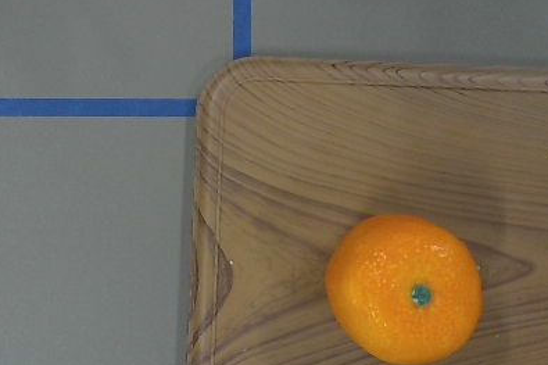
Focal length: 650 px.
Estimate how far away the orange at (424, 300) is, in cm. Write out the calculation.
Physical span: about 7.3 cm
Endpoints: (335, 250), (474, 329)
Span in the image = sqrt((474 - 335)^2 + (329 - 250)^2) = 160 px
Depth = focal length * physical span / span in the image = 650 * 7.3 / 160 = 29.7 cm
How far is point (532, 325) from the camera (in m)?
0.34
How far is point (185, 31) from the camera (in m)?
0.36
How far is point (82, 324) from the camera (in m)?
0.35
